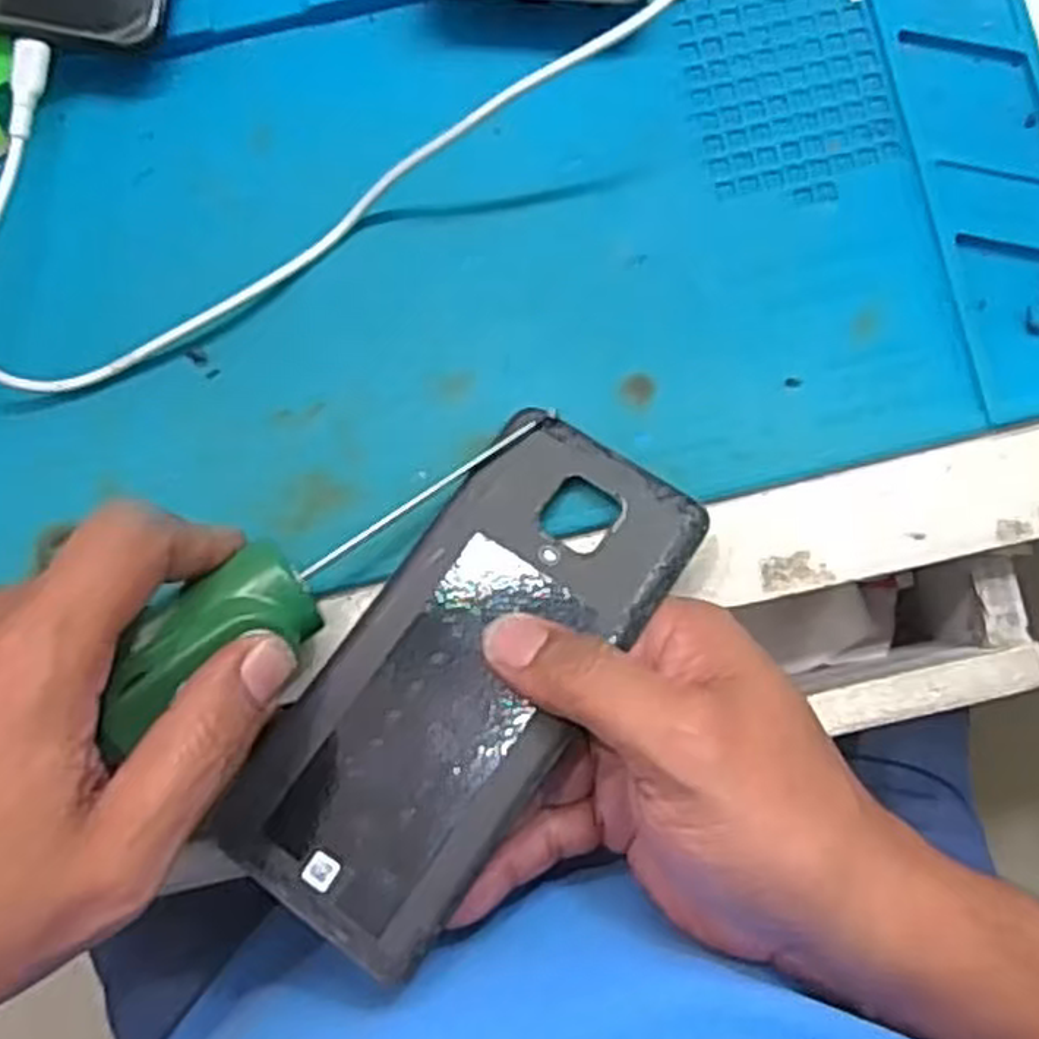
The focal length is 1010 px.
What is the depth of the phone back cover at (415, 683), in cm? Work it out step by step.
Endpoints: (621, 455), (295, 915)
Physical size ~ 16.8 cm
Size in pixels = sqrt((621 - 295)**2 + (915 - 455)**2) = 564 px
Distance from the camera = focal length * physical size / size in pixels = 1010 * 16.8 / 564 = 30.1 cm
